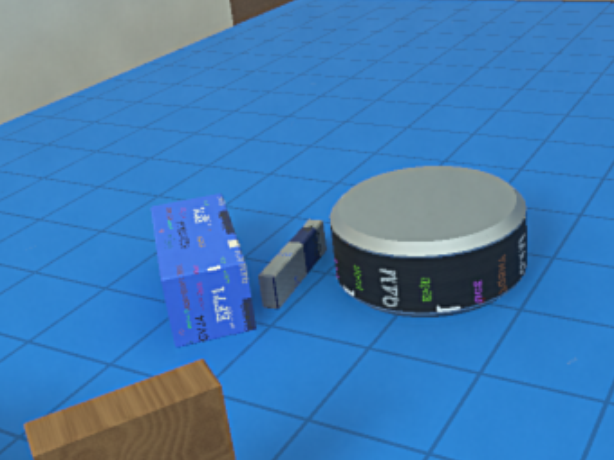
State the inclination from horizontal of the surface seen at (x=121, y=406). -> 1°
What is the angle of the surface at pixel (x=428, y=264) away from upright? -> 2°
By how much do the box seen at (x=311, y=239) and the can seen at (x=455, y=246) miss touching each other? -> 1.2 centimeters
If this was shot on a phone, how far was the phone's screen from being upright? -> 26°
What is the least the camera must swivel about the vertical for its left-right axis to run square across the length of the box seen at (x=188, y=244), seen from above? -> 9°
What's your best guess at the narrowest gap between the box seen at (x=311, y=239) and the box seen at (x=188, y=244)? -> 0.5 centimeters
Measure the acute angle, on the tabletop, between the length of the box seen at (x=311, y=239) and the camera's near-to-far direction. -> 27°
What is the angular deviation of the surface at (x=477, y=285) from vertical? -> 0°
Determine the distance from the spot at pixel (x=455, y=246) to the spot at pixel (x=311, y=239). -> 8.3 centimeters
